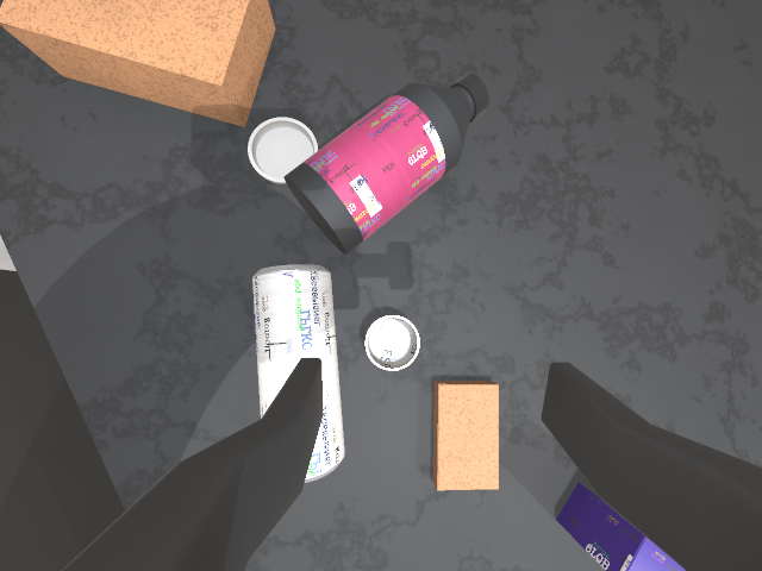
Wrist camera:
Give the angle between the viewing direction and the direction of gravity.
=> 7°.
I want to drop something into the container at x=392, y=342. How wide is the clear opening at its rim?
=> 0.037 m.
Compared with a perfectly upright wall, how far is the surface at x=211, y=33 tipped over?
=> 90°.
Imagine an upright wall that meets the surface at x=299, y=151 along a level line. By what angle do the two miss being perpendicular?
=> 0°.
